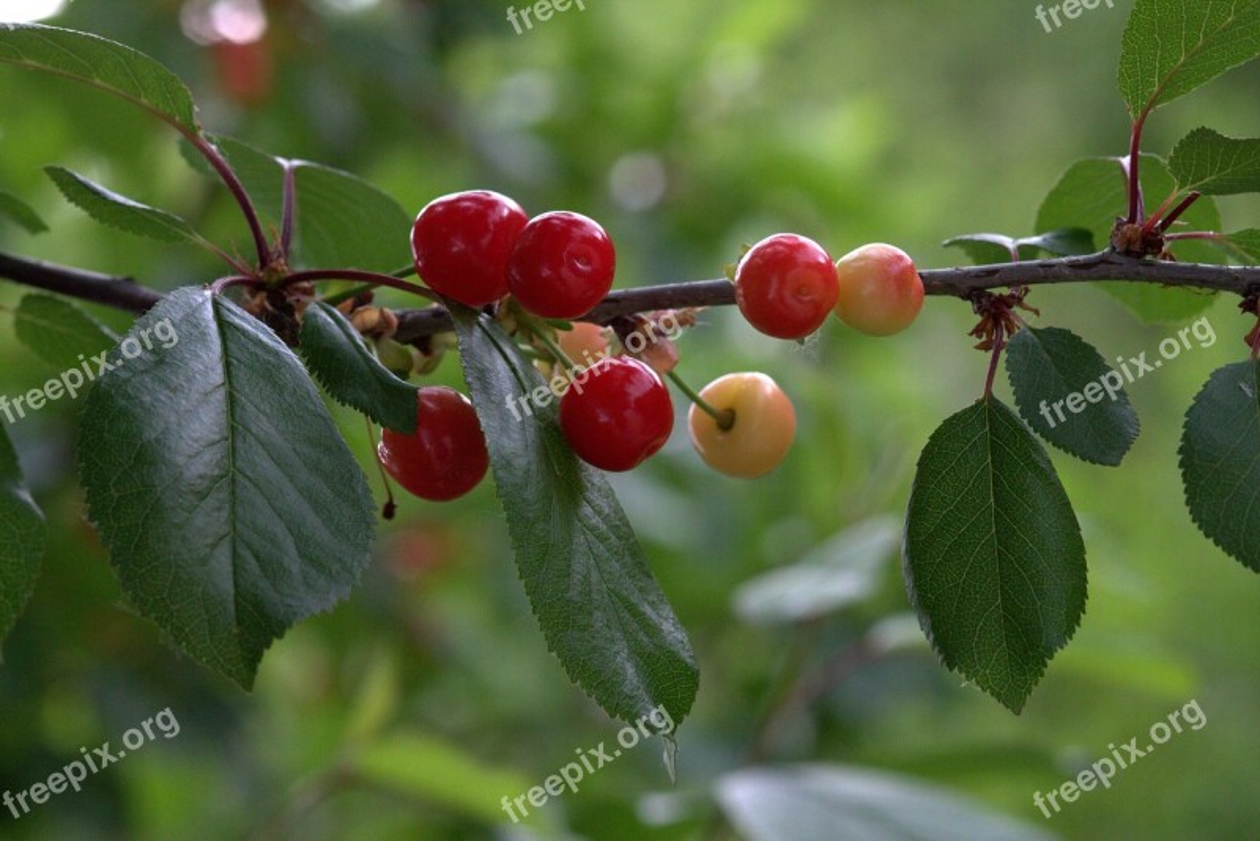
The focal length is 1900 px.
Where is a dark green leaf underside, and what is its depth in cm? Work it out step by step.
Pixel: (575, 544)
Endpoints: (455, 304), (676, 720)
Apparent span = √((676 − 455)² + (720 − 304)²) = 471 px
Actual span ≈ 6.9 cm
Distance from the camera = focal length × actual span / apparent span = 1900 × 6.9 / 471 = 27.8 cm
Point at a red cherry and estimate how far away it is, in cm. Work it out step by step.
Pixel: (616, 414)
Endpoints: (580, 457), (652, 370)
Apparent span = √((652 − 580)² + (457 − 370)²) = 113 px
Actual span ≈ 1.7 cm
Distance from the camera = focal length × actual span / apparent span = 1900 × 1.7 / 113 = 28.6 cm
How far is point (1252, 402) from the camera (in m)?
0.299
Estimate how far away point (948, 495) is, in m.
0.296
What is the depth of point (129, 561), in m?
0.255
